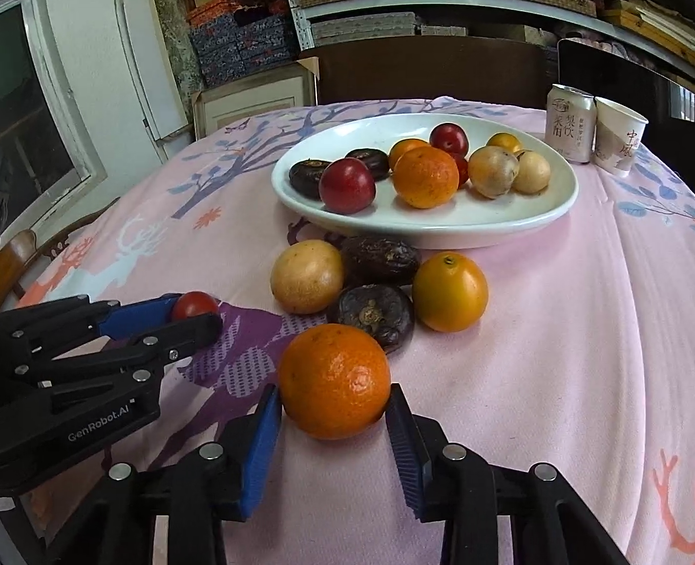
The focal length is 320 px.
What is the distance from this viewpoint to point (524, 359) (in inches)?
5.26

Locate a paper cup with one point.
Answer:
(619, 135)

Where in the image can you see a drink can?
[569, 122]

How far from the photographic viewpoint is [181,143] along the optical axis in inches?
51.26

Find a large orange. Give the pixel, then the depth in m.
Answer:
[335,381], 0.100 m

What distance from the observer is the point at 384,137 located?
33.7 cm

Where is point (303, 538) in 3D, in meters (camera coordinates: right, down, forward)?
(-0.016, 0.098, 0.091)

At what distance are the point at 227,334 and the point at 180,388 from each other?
0.143 ft

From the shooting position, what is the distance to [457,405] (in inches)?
4.91

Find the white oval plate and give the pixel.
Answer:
[435,225]

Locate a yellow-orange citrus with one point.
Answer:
(450, 291)

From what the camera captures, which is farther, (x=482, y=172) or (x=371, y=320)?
(x=482, y=172)

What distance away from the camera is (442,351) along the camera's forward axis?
0.146m

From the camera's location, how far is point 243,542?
9.0cm

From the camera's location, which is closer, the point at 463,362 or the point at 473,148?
the point at 463,362

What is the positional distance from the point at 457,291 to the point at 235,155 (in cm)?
41.0

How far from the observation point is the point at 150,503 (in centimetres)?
5.3

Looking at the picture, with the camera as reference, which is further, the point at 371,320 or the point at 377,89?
the point at 377,89

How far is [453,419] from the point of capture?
120 millimetres

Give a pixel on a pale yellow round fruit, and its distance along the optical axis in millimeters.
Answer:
(307, 276), 162 millimeters

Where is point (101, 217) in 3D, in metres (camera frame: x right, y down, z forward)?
(-0.370, -0.110, 0.366)

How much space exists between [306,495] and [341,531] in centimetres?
2.1

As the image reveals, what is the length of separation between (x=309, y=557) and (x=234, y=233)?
0.239 meters
